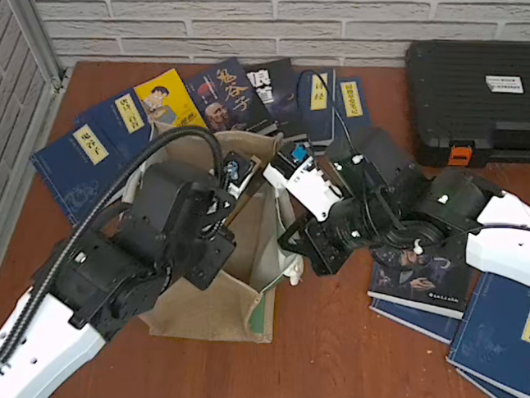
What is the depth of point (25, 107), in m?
1.16
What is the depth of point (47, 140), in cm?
113.2
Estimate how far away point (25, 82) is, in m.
1.17
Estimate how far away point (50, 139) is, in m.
1.13
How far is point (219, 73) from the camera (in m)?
1.20
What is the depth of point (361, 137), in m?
0.59
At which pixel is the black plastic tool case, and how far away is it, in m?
(499, 102), 1.101 m
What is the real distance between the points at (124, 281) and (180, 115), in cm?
67.0
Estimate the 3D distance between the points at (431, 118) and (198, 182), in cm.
63.4
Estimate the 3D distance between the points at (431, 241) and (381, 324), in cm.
41.2
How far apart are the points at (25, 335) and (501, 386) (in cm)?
64.5
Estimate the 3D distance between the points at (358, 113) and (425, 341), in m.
0.45
